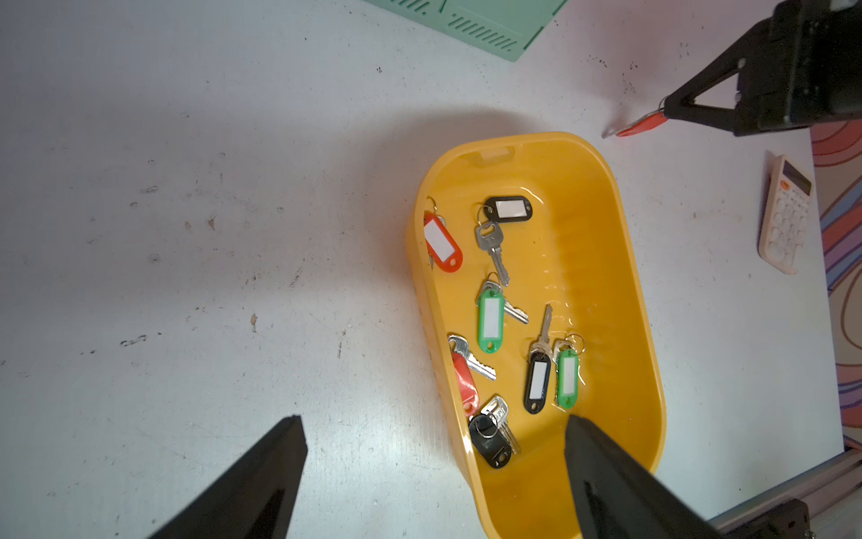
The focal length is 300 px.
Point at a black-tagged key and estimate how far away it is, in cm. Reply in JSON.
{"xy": [504, 208], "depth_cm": 25.8}
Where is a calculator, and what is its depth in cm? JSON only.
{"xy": [788, 201], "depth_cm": 40.9}
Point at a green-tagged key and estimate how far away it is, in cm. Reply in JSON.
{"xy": [492, 302], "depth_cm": 24.5}
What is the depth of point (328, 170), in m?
0.21
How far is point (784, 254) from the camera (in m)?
0.41
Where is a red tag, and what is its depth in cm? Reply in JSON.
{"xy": [444, 249], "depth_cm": 23.5}
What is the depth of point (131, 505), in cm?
16.5
